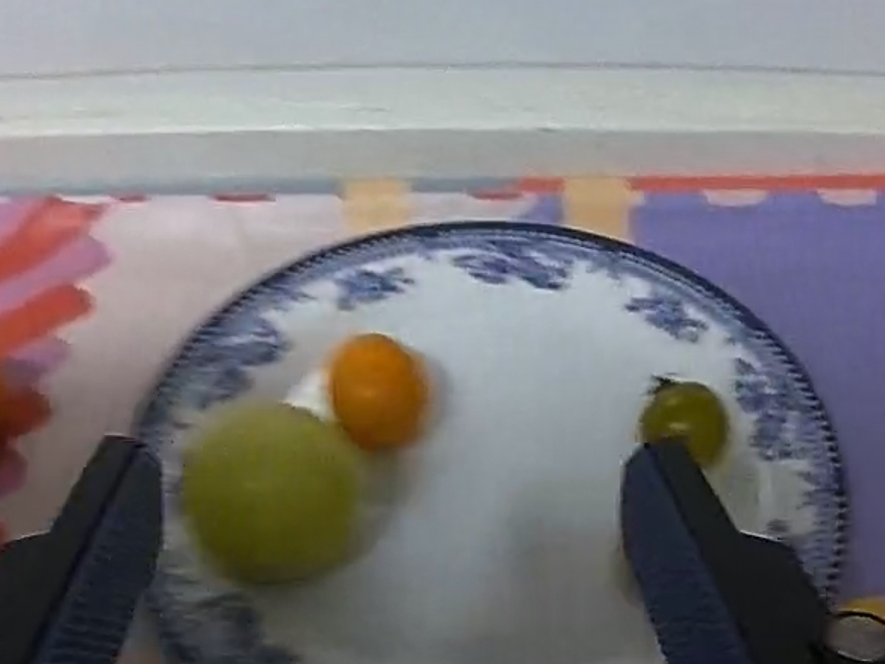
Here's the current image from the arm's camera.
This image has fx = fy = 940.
Left or right: which direction should I push the blue-patterned plate at x=811, y=447 to close its gap with the photo's centre line? Answer: Left.
If I push the large green fruit at x=268, y=493 from its left side, will it move away from the centre or toward the centre of the photo? Answer: Toward the centre.
A caption banner slides in from one edge of the photo. From which edge, bottom or top, must it come to cover the small orange at x=379, y=390 before the large green fruit at x=268, y=493? Answer: Top.
Suppose a robot must pull the large green fruit at x=268, y=493, not push it, so it lines up with the image centre. Which side of the large green fruit at x=268, y=493 should the gripper hold, right or left? Answer: Right.
